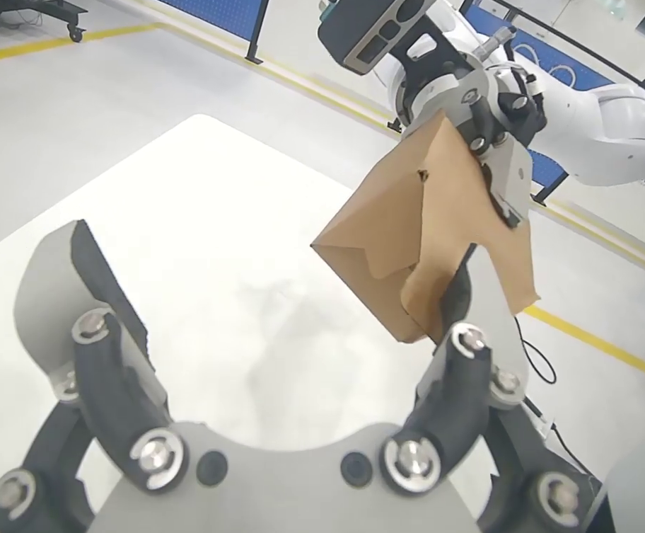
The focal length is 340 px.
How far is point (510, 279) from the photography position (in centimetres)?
15.8

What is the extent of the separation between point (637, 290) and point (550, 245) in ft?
2.58

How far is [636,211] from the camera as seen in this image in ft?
10.22

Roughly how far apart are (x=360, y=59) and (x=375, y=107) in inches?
121.91

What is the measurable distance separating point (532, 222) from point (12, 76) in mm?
3508

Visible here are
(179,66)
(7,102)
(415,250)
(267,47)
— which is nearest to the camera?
(415,250)

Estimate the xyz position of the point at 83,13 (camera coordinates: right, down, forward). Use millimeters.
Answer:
(-1813, -1917, 2140)

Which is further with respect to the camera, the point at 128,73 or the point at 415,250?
the point at 128,73

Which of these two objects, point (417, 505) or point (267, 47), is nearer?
point (417, 505)

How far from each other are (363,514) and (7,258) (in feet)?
1.34

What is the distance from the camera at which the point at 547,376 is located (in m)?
1.60

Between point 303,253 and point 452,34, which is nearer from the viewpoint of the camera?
point 452,34

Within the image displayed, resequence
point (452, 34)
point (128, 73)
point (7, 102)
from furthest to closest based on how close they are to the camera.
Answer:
point (128, 73) > point (7, 102) > point (452, 34)

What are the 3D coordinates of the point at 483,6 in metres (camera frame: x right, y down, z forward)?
(1.245, -1.973, 2.431)

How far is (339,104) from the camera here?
9.500 ft

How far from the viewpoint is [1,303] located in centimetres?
27.8

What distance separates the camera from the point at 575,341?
187.0 centimetres

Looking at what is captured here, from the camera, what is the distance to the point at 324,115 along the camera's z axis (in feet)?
8.56

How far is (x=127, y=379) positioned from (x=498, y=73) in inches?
11.20

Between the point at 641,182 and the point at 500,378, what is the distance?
4.00 meters

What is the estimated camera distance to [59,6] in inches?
66.85

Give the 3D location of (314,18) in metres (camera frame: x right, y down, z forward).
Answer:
(-0.053, -2.009, 2.534)

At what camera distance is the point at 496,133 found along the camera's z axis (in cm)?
19.5
